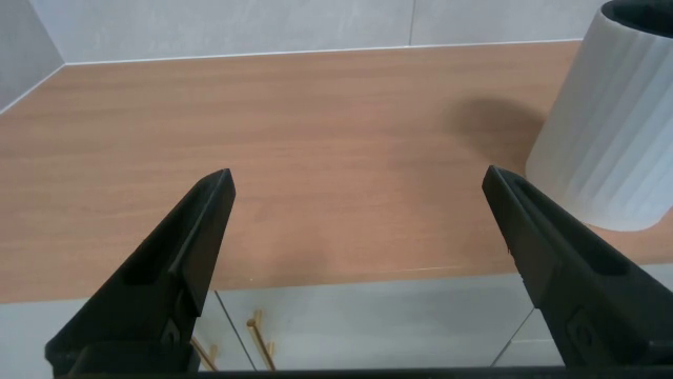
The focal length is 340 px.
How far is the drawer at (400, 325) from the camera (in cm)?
46.2
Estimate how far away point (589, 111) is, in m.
0.340
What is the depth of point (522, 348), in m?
0.576
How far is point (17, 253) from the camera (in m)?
0.374
